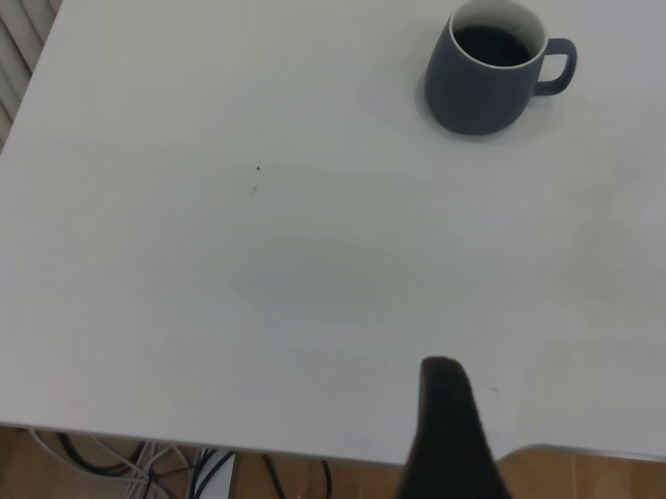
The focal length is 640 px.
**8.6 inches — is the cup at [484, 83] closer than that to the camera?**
No

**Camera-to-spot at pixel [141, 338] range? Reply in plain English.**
18.6 inches from the camera.

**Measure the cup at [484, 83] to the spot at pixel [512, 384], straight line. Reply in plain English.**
It's about 9.2 inches.

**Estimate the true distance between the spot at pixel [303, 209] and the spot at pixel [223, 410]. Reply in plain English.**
Around 6.8 inches.

